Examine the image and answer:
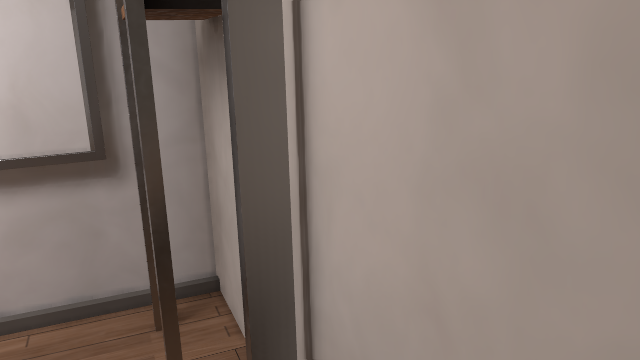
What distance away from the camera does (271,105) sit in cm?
141.5

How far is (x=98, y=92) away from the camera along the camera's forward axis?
2735mm

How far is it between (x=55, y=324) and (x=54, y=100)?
1.24 metres

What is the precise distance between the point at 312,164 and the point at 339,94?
283 millimetres

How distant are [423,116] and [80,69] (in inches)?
91.81

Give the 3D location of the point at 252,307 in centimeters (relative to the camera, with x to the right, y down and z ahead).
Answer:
(-20.4, 38.6, 153.6)

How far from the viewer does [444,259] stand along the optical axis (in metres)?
0.90

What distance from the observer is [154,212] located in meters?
1.86

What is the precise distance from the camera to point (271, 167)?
4.781 feet

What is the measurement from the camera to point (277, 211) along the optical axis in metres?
1.50

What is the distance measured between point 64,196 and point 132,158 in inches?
16.16

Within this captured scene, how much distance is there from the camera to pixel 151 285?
8.727 ft

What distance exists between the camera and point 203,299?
3.07 meters

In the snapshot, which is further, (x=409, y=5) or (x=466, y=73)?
(x=409, y=5)

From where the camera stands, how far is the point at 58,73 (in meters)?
2.57

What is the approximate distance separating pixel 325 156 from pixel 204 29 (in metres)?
1.59

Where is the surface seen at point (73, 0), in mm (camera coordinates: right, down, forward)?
(-1258, -916, 2593)

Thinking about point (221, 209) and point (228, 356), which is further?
point (221, 209)

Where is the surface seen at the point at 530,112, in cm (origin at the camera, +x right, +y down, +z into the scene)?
(28.1, -9.0, 67.9)

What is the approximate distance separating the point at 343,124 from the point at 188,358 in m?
1.76

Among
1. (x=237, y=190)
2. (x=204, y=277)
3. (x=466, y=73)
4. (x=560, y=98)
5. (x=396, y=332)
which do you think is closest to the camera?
(x=560, y=98)

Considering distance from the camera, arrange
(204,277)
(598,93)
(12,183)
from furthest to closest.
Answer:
(204,277)
(12,183)
(598,93)

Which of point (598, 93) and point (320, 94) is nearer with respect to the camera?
point (598, 93)
